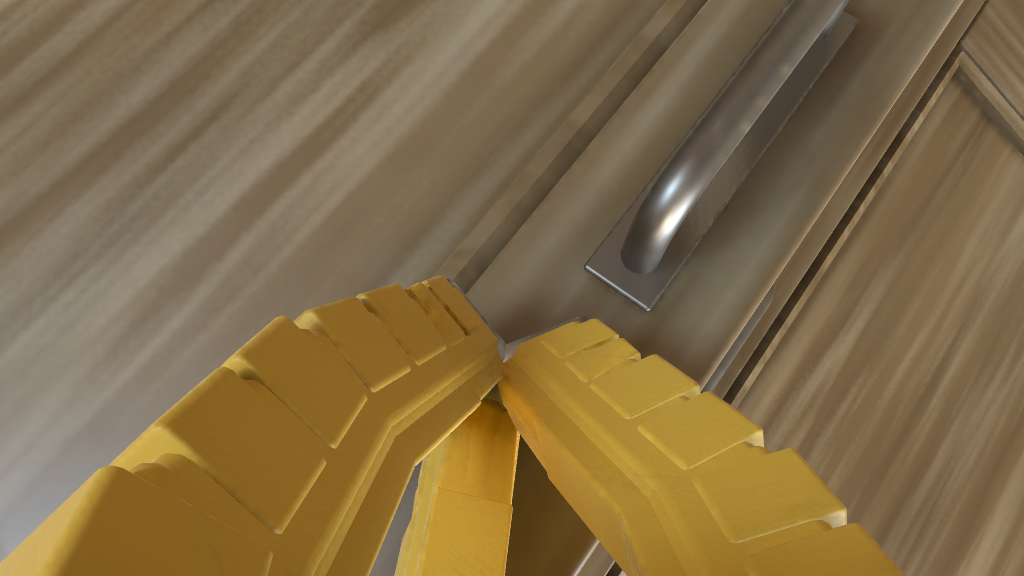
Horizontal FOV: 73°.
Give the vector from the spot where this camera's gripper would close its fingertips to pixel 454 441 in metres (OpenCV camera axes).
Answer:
(-0.006, 0.010, -0.012)

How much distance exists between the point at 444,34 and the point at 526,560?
13.8cm

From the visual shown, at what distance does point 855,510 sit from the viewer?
33.7 cm

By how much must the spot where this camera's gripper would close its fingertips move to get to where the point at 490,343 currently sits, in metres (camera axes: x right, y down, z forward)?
(0.000, -0.007, -0.012)

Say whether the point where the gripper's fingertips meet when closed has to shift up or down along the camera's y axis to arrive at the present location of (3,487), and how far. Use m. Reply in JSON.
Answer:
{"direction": "down", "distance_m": 0.027}

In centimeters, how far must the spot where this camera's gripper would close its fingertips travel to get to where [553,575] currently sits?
4.2

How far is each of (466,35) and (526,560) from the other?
13.6 cm

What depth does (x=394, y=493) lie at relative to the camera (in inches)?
3.04

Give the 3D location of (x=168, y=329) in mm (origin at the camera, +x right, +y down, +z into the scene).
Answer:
(-81, 10, 165)

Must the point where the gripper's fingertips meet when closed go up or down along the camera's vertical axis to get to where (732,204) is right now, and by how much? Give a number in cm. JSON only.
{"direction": "up", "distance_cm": 3.7}

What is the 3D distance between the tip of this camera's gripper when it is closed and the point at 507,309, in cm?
2.6

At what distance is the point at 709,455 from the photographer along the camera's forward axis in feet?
0.30

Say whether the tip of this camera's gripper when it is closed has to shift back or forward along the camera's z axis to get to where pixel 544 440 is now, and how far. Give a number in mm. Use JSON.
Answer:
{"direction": "back", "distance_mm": 26}

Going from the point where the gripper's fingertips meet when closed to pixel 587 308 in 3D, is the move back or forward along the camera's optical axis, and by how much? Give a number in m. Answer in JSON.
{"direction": "forward", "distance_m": 0.023}

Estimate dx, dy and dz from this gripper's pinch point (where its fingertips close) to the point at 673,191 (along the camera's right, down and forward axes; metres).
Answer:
(0.035, -0.036, 0.001)

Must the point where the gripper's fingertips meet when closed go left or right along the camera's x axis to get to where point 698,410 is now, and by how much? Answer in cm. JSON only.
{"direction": "right", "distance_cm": 3.0}

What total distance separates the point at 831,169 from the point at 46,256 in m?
0.19

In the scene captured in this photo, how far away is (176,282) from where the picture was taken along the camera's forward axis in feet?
0.56

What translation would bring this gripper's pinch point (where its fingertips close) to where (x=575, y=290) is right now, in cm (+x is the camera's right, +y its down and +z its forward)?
(1.8, -1.7, 2.4)

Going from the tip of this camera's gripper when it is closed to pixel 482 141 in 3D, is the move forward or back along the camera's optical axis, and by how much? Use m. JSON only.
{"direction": "forward", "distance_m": 0.048}
